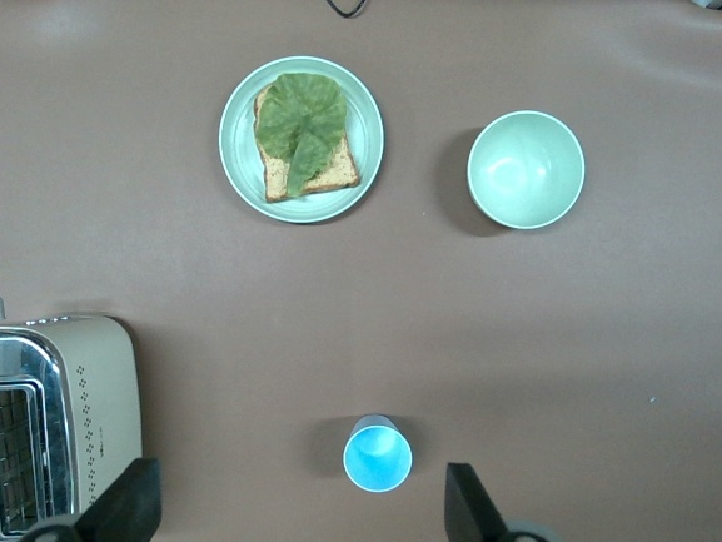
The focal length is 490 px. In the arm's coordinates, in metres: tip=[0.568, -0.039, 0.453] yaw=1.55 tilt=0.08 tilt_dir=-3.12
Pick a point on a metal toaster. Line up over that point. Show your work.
Metal toaster: at (48, 387)
Going straight down, the gripper lands at: (328, 349)
Offset right in the picture ~ -0.259 m
Offset up in the picture ~ -0.013 m
Picture right, in the arm's axes = (cos(yaw), sin(yaw)) = (cos(1.55), sin(1.55)) = (0.021, 1.000)
Picture up, in the arm's axes = (-sin(yaw), cos(yaw)) = (-1.000, 0.021)
Move = offset right * picture right + offset up * picture up = -0.259 * (0.021, 1.000) + (-0.013) * (-1.000, 0.021) = (0.008, -0.259) m
Target = tip + move = (0.568, -0.039) + (0.008, -0.259) = (0.576, -0.298) m
Length of the move = sqrt(0.008**2 + (-0.259)**2) = 0.259 m
Lined up to begin with (within 0.02 m)? 0.259 >= 0.02, so no
